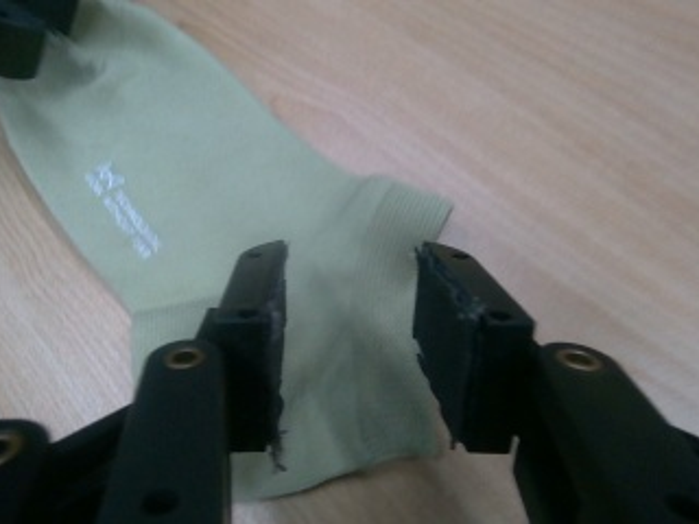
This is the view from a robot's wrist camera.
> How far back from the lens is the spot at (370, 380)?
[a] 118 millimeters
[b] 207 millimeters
[a]
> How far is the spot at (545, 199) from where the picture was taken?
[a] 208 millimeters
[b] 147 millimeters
[b]
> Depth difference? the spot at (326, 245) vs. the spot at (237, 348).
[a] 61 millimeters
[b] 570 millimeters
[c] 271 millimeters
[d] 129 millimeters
[a]
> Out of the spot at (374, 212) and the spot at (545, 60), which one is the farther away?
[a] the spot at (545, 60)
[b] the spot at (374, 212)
[a]
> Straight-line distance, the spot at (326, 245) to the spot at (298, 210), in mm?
17 millimeters.
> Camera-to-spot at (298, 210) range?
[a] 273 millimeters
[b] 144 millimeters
[b]
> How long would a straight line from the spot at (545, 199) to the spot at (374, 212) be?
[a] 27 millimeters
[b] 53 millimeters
[b]
